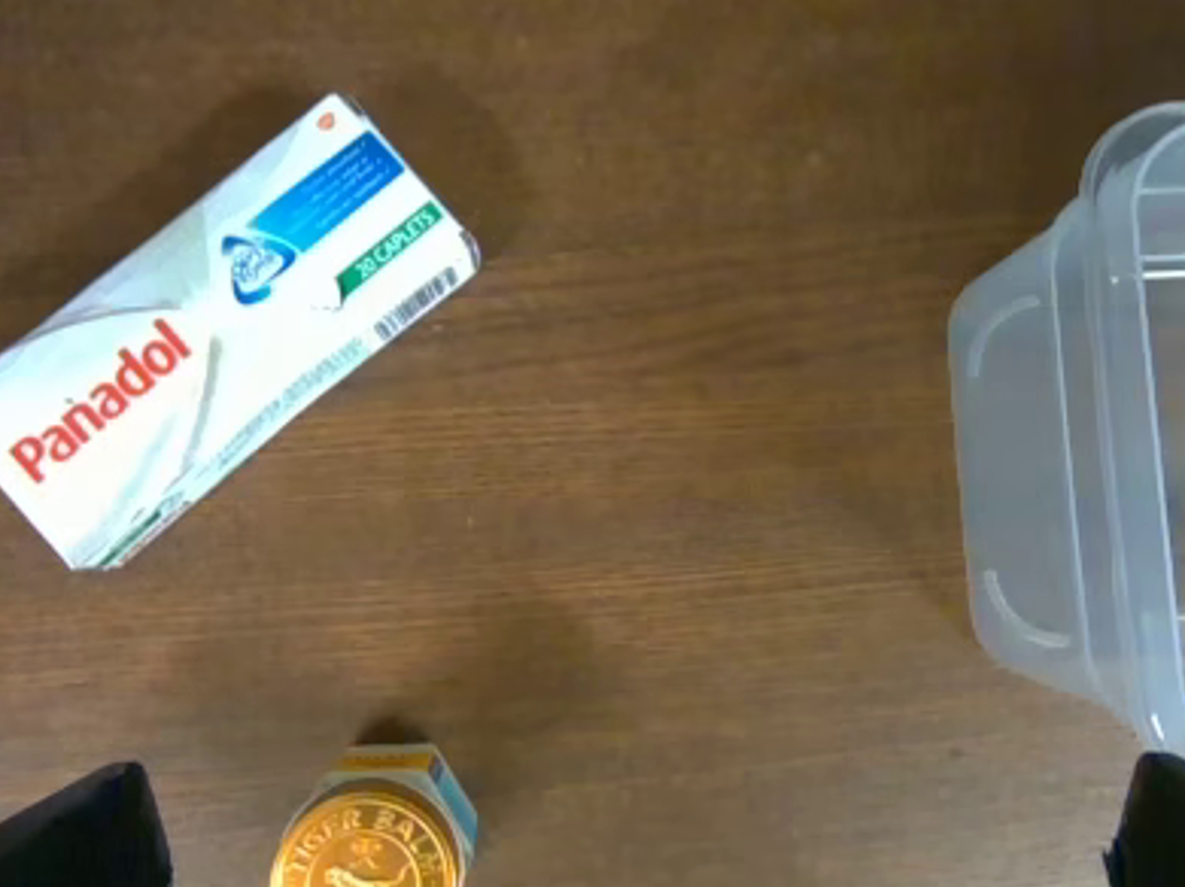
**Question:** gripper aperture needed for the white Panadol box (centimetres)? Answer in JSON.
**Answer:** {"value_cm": 5.1}

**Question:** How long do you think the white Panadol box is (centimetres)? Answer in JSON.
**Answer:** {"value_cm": 11.8}

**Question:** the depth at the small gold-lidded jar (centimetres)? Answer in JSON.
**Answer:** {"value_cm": 20.4}

